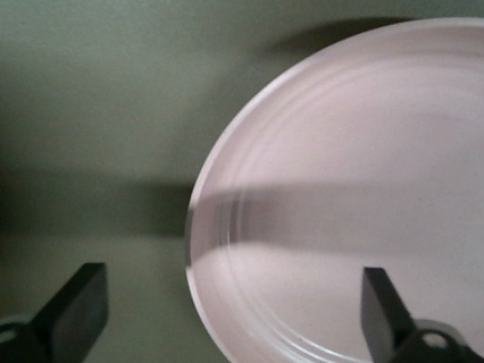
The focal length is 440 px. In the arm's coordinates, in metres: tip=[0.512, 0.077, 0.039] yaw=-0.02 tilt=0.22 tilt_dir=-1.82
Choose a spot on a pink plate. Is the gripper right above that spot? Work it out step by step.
Pink plate: at (431, 190)
Where the gripper would land: (244, 232)
Error right in the image ≈ 0.084 m
Error up in the image ≈ 0.023 m
Image right, in the arm's axes = (cos(yaw), sin(yaw)) = (cos(-0.02), sin(-0.02)) = (1.000, -0.020)
Image up, in the arm's axes = (-sin(yaw), cos(yaw)) = (0.020, 1.000)
Move = error right · image right + error up · image up = 0.084 · (1.000, -0.020) + 0.023 · (0.020, 1.000) = (0.084, 0.021) m
New position = tip + move = (0.512, 0.077) + (0.084, 0.021) = (0.596, 0.098) m
Length of the move = √(0.084² + 0.021²) = 0.087 m
Lined up (within 0.02 m)? 0.087 ≥ 0.02, so no
